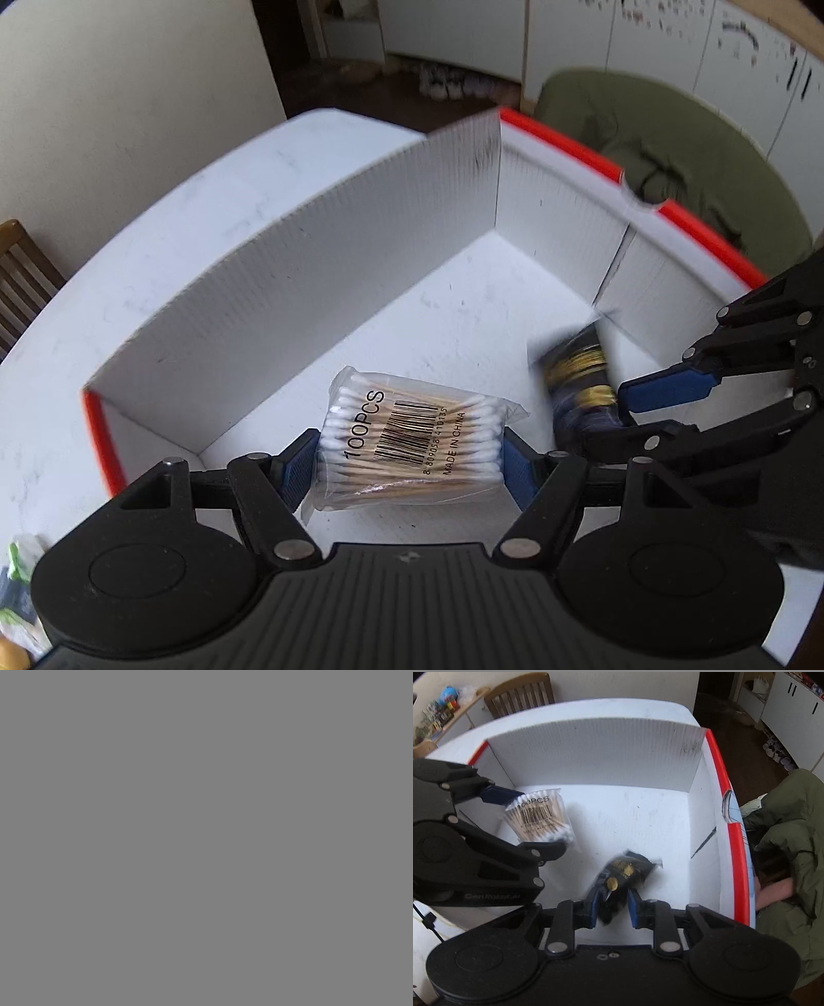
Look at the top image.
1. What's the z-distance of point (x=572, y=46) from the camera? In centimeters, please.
121.5 centimeters.
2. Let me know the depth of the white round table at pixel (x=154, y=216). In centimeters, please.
35.3 centimeters.
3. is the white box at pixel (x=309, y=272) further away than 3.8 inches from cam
Yes.
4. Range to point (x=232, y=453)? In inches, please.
8.5 inches.
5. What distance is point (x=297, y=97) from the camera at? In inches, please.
81.1 inches.
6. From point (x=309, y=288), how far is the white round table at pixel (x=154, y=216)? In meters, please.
0.304 meters.
